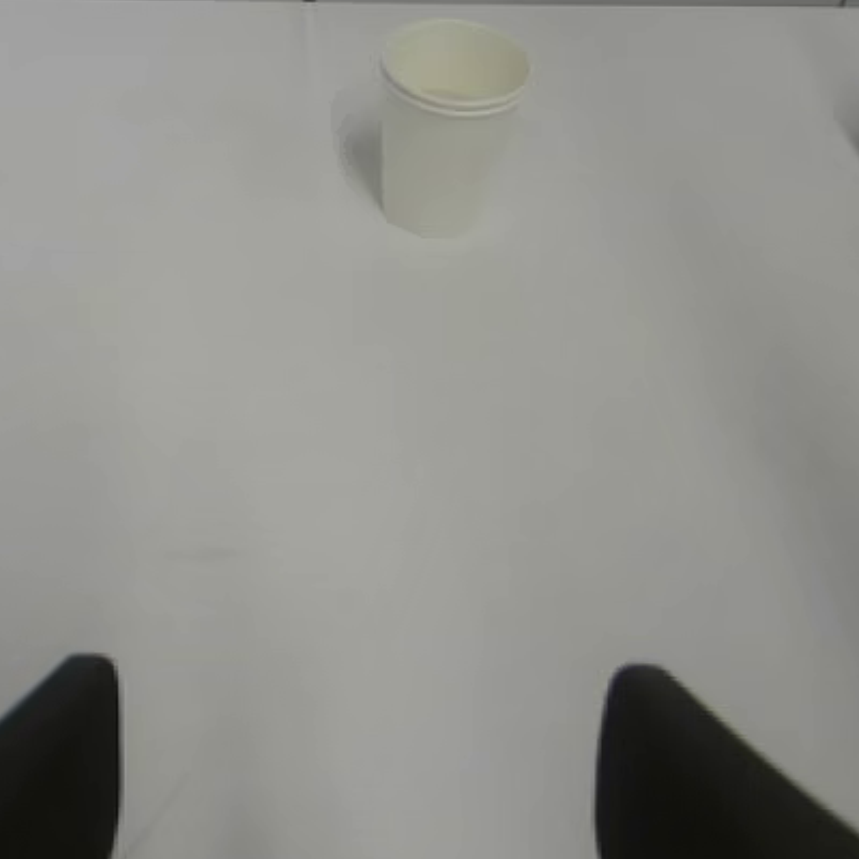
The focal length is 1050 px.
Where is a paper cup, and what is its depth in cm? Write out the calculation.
Pixel: (454, 76)
Opposite edges: (454, 20), (454, 233)
Size in pixels = 233 − 20 = 213 px
True size ≈ 10.2 cm
Distance = focal length × true size ÷ size in pixels = 1050 × 10.2 ÷ 213 = 50.3 cm
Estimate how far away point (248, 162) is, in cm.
57.0
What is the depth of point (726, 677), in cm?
39.0
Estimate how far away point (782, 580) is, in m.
0.419
